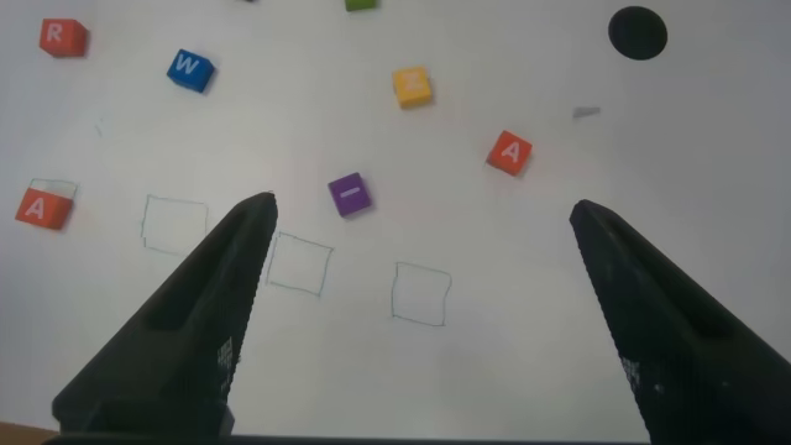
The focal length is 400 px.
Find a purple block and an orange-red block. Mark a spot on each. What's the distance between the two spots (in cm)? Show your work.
Purple block: pixel (347, 189), depth ~ 35.2 cm
Orange-red block: pixel (45, 208), depth ~ 34.6 cm
Offset in the image plane ~ 26.4 cm
Depth offset = 35.2 - 34.6 = 0.6 cm
Total distance = sqrt(offset in the image plane**2 + depth offset**2) = sqrt(26.4**2 + 0.6**2) = 26.4 cm
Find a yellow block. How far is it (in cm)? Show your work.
Pixel: (410, 78)
Opposite edges: (408, 68), (416, 104)
Apparent size = sqrt((416 - 408)**2 + (104 - 68)**2) = 37 px
Actual size ~ 3.4 cm
Distance = focal length * actual size / apparent size = 400 * 3.4 / 37 = 36.8 cm
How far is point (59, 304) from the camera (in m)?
0.349
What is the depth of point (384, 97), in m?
0.382
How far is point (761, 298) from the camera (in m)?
0.359
